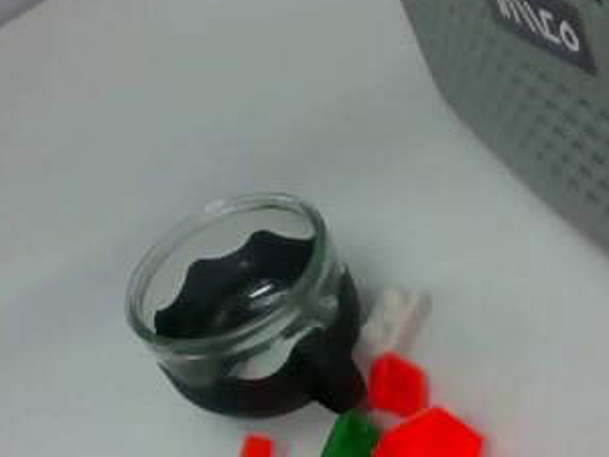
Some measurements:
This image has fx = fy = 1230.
Seen from the camera, which is farther off, the surface at (514, 191) or the surface at (208, 92)?
[a] the surface at (208, 92)
[b] the surface at (514, 191)
Answer:
a
please estimate depth for the surface at (295, 271)
[a] 964 millimetres
[b] 442 millimetres
[c] 2103 millimetres
[d] 203 millimetres
Answer:
b
Along the viewing direction, how far away is the surface at (335, 415)?
[a] 178 millimetres
[b] 272 millimetres
[c] 638 millimetres
[d] 417 millimetres
Answer:
d
The surface at (443, 151) nearer to the lens than the surface at (579, 135)?
[a] No
[b] Yes
Answer:
a
Please report the distance between the lens and the surface at (228, 100).
[a] 599 millimetres
[b] 1775 millimetres
[c] 1031 millimetres
Answer:
a
